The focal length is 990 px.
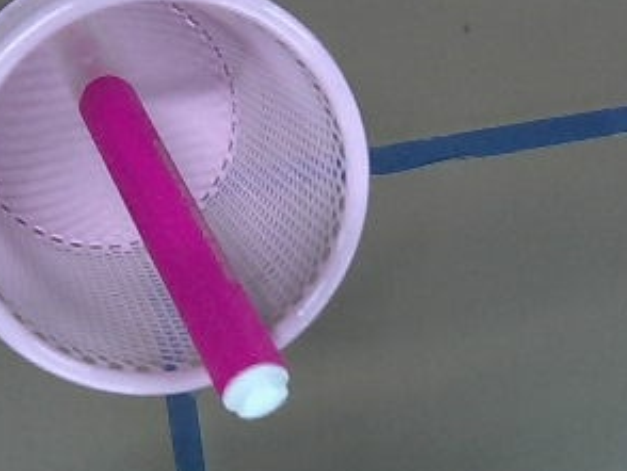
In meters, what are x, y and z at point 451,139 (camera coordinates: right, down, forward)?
(0.046, -0.032, 0.337)

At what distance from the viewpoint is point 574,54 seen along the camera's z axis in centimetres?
34.3

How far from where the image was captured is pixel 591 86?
13.76 inches

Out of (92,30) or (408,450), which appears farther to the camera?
(408,450)

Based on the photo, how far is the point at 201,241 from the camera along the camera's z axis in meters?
0.22

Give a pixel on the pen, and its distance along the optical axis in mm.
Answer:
[178, 246], 222 mm

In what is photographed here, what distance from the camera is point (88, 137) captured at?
0.29 meters

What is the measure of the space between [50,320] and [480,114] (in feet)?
0.57

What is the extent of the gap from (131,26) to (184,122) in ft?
0.10

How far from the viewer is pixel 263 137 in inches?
10.84

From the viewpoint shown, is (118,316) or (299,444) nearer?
(118,316)

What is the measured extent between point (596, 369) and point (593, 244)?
0.172 ft

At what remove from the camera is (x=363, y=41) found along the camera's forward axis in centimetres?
31.6

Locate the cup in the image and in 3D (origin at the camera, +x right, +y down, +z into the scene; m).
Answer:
(20,314), at (-0.063, 0.017, 0.210)

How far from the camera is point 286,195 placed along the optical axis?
0.833 feet

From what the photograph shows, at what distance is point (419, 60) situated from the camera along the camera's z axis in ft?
1.06

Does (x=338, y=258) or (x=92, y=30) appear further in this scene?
(x=92, y=30)

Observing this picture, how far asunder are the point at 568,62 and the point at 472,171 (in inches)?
1.94

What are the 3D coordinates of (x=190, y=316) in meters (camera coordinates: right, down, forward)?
(-0.027, 0.018, 0.214)
